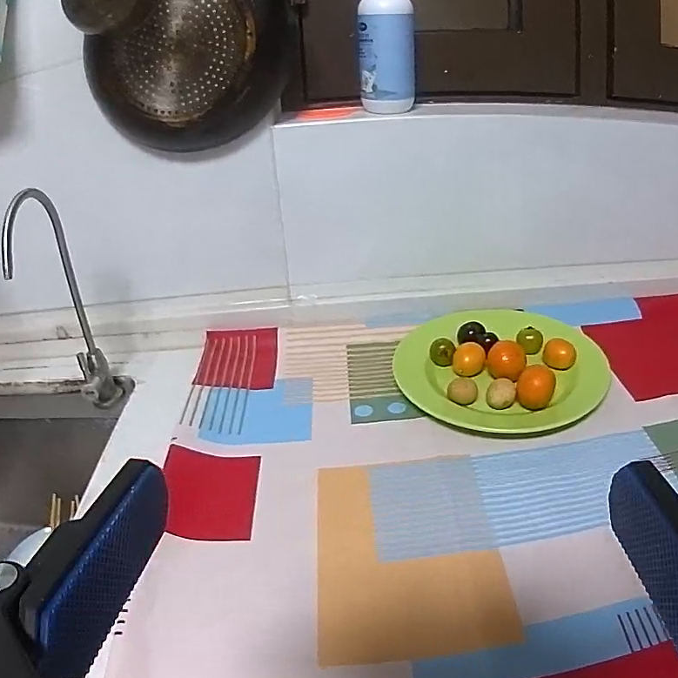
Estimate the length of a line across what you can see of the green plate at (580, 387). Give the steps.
Physical size: about 21.8 cm
Opposite edges: (392, 367), (611, 377)
Size in the image = sqrt((611 - 392)^2 + (377 - 367)^2) = 219 px
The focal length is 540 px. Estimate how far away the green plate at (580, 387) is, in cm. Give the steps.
Distance from the camera = focal length * physical size / size in the image = 540 * 21.8 / 219 = 53.8 cm
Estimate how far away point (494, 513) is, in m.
0.374
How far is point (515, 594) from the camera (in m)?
0.307
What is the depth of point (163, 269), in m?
0.585
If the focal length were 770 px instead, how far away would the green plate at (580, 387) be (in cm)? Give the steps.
Distance from the camera = focal length * physical size / size in the image = 770 * 21.8 / 219 = 76.6 cm
